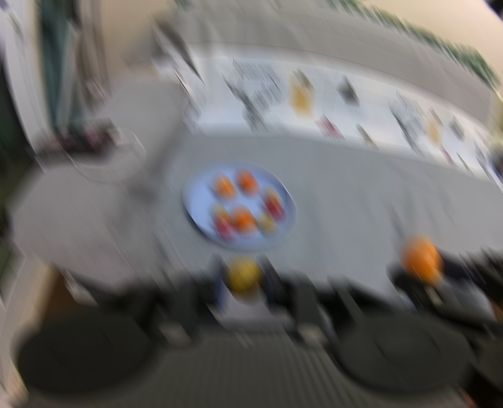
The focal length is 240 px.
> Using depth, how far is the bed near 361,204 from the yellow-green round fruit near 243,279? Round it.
45 centimeters.
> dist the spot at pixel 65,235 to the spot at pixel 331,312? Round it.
27 centimeters.
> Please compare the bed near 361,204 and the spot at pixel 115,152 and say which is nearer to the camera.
The spot at pixel 115,152.
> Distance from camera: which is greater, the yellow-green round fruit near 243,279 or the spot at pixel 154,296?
The yellow-green round fruit near 243,279.
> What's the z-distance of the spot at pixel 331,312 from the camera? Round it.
9 centimeters.
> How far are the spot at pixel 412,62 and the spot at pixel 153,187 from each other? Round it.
97 centimeters.
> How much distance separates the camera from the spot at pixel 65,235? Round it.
21 centimeters.
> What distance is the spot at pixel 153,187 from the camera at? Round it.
39 centimeters.
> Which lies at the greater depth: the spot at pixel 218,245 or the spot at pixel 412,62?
The spot at pixel 412,62.
